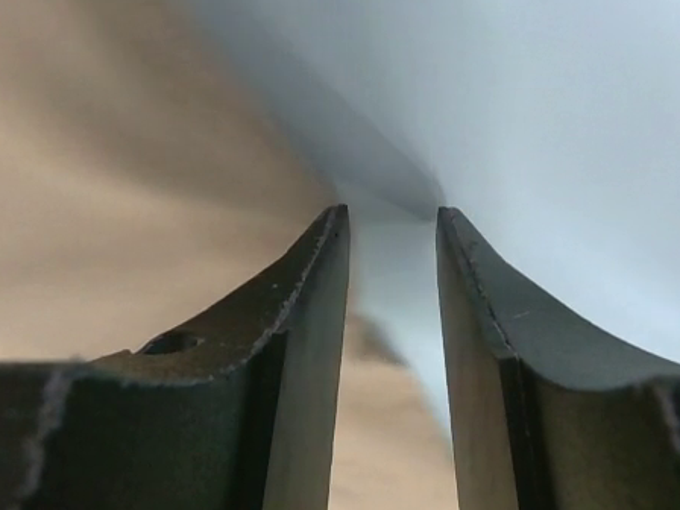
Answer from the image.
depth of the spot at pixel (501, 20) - 124 millimeters.
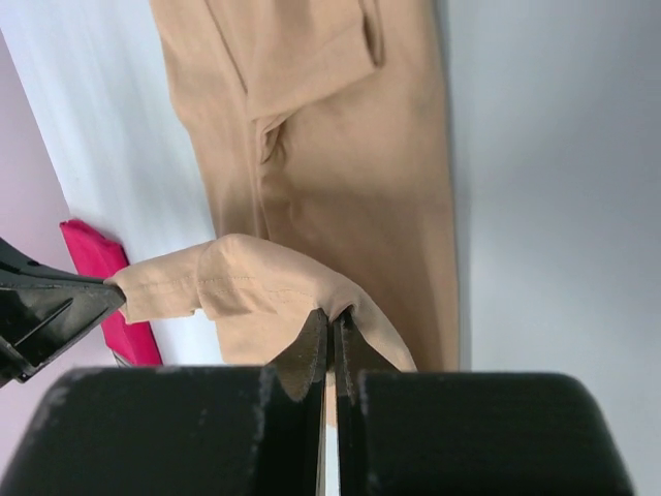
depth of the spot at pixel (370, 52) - 166 millimeters.
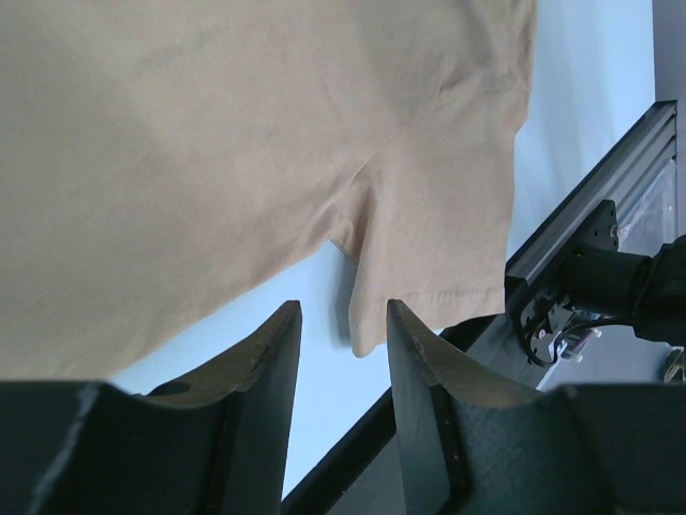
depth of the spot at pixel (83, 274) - 168 millimeters.
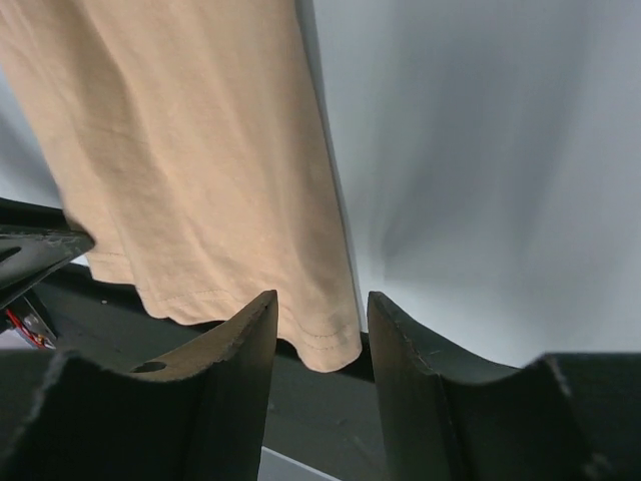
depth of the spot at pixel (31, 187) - 279 millimeters.
